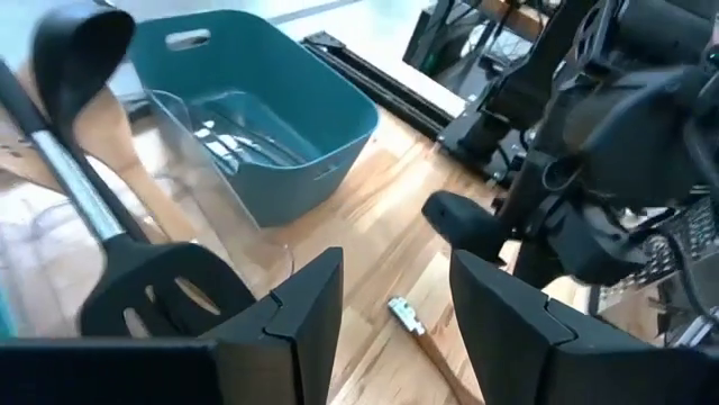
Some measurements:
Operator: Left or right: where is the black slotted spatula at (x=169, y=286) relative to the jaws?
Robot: left
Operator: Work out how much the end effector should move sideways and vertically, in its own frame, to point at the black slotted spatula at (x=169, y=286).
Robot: left by 163 millimetres, down by 102 millimetres
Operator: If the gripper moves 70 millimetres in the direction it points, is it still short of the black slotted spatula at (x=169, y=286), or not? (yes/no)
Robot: yes
